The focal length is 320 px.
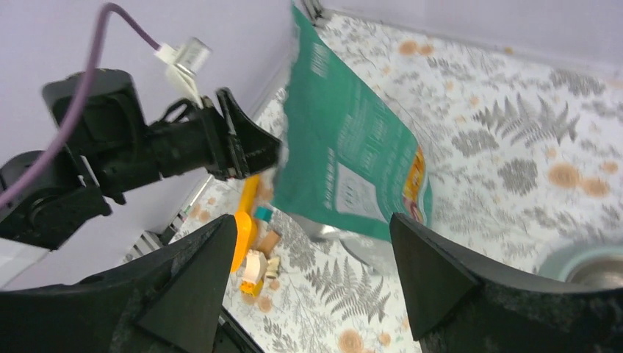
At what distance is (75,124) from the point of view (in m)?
0.26

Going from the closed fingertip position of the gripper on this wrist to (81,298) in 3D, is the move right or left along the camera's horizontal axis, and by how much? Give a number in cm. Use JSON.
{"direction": "left", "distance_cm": 3.8}

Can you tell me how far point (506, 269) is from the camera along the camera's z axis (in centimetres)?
8.2

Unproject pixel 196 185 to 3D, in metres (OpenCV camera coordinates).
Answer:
(-0.297, 0.014, 0.799)

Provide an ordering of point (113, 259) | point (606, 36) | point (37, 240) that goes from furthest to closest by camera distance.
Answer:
1. point (113, 259)
2. point (606, 36)
3. point (37, 240)

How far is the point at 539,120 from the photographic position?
0.53m

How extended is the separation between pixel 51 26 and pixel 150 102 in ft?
0.65

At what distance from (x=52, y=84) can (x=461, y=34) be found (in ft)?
2.22

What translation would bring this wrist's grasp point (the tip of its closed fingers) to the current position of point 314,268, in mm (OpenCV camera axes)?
(1, 145, 440)

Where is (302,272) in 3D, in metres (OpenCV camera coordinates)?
(-0.023, 0.173, 0.596)

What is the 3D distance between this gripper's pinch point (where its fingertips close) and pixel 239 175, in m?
0.22

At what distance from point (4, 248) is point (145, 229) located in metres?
0.56

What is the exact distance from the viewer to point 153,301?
75 millimetres

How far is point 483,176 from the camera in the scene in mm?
532

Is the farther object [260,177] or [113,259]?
[113,259]

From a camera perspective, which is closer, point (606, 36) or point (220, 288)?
point (220, 288)

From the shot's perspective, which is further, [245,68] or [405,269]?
[245,68]

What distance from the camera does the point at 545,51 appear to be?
561 millimetres

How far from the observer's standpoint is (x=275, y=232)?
63.9 cm

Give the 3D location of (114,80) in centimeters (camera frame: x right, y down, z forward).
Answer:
(-17.6, -8.8, 27.7)

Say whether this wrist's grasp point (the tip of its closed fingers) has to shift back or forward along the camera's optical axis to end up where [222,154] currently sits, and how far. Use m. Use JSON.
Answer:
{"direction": "forward", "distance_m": 0.192}

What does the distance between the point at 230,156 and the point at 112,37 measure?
1.337 ft

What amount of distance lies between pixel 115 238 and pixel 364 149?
0.69 metres

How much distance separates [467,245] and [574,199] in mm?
167

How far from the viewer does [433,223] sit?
53.7 cm

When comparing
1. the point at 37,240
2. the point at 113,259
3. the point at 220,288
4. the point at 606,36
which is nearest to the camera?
the point at 220,288

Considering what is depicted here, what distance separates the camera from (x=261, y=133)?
37.5 cm
